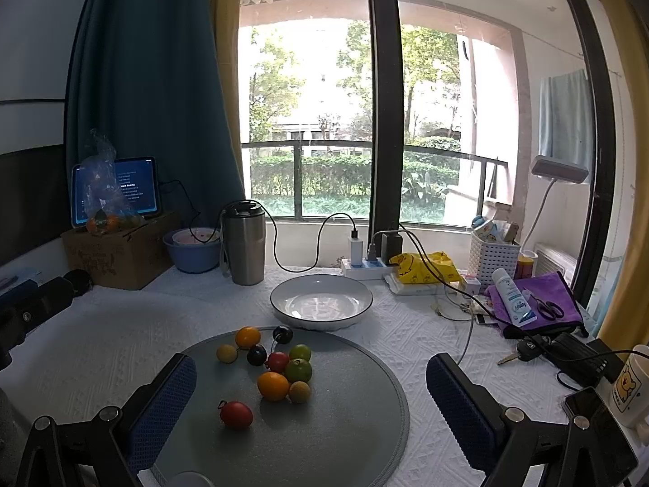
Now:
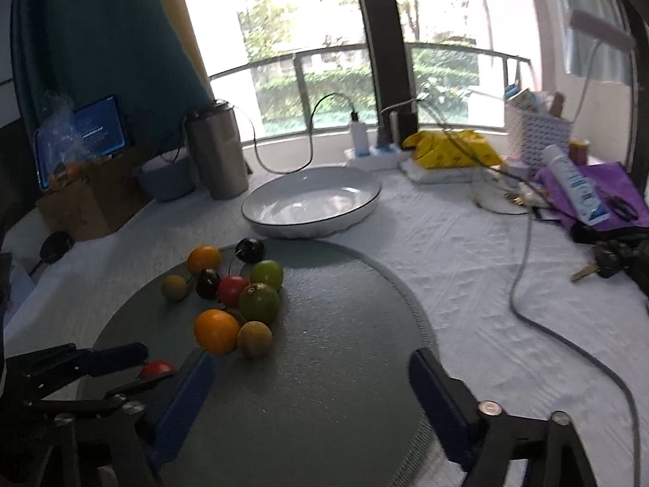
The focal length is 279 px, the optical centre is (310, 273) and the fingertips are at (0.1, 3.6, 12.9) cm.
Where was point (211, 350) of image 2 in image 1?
[270, 397]
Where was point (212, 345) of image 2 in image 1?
[272, 393]
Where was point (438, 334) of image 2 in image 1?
[406, 394]
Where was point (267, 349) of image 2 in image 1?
[306, 398]
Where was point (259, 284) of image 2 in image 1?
[299, 359]
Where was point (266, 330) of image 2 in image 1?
[308, 387]
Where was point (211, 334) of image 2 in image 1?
[272, 387]
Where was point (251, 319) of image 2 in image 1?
[297, 380]
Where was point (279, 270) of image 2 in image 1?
[309, 352]
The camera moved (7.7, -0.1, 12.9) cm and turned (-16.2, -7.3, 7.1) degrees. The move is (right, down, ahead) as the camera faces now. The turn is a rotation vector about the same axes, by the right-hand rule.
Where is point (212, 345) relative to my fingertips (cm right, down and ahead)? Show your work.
Match in image 1: (272, 393)
Lens distortion: small
Without the rotation = (272, 393) rotated by (16.2, 7.3, -7.1) degrees = (319, 309)
Parallax in x = 319 - 212 = 107 px
Pixels from centre = 319 - 310 = 9 px
Depth = (focal length * move right - pixels from centre * move ahead) / parallax = (279 * 7.7 - 9 * 12.9) / 107 = (2148.3 - 116.1) / 107 = 2032.2 / 107 = 19.0 cm
Right of the camera ~ -7.1 cm
Down from the camera ~ 5.2 cm
Offset = (right, down, depth) - fingertips = (-7.1, 5.2, 19.0) - (0.1, 3.6, 12.9) = (-7.2, 1.6, 6.1) cm
Is that point where the fingertips would close? no
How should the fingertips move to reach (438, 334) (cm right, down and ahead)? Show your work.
Match in image 1: (406, 394)
Lens distortion: too large to triangulate
Estimated depth ~ 17.7 cm
Right of the camera ~ 8.9 cm
Down from the camera ~ 4.3 cm
Offset = (right, down, depth) - fingertips = (8.9, 4.3, 17.7) - (0.1, 3.6, 12.9) = (8.8, 0.7, 4.8) cm
Is that point where the fingertips would close? no
